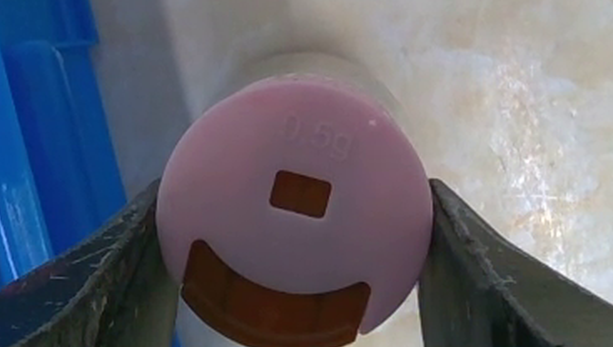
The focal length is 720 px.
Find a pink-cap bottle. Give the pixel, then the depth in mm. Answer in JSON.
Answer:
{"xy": [296, 209], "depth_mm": 119}

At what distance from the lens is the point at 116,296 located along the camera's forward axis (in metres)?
0.093

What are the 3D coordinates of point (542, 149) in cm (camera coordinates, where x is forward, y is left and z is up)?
(22.5, -7.4, 0.8)

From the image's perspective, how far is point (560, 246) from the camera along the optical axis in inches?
9.03

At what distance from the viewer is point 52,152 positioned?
6.32 inches

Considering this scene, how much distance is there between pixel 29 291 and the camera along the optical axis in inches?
3.61

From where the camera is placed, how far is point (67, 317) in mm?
83

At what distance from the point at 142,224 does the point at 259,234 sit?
0.74 inches

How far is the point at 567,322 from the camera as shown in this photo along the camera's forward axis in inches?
3.20

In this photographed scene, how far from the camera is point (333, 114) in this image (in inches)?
4.57

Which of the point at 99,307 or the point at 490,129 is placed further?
the point at 490,129

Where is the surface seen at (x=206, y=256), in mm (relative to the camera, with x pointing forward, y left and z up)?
(122, 16, -13)

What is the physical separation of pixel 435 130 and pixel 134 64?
0.319 ft

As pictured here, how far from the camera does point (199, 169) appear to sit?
11.9 centimetres

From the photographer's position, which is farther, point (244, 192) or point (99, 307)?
point (244, 192)

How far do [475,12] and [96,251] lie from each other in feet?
0.502

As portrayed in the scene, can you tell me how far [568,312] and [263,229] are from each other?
0.052 metres

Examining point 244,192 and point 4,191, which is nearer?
point 244,192
